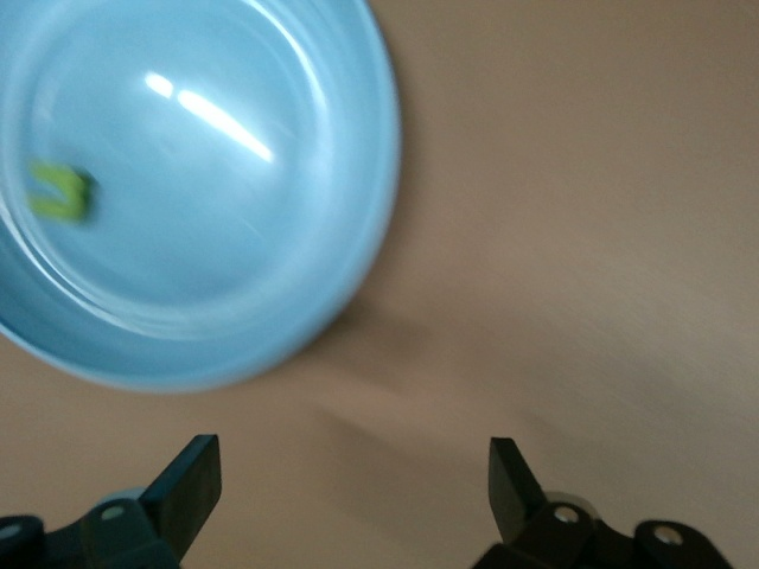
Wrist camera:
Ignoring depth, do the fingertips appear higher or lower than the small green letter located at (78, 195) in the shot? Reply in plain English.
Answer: In the shot, the fingertips appear lower than the small green letter located at (78, 195).
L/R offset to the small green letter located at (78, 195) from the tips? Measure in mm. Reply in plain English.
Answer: The lateral move that lines the hand up with the small green letter located at (78, 195) is 116 millimetres to the left.
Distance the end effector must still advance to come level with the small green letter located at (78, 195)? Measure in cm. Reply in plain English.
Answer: The small green letter located at (78, 195) lies ahead of the gripper tips, along the gripper axis, by 3.3 centimetres.
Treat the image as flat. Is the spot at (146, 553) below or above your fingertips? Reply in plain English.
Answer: In the image, the spot at (146, 553) is below the fingertips.
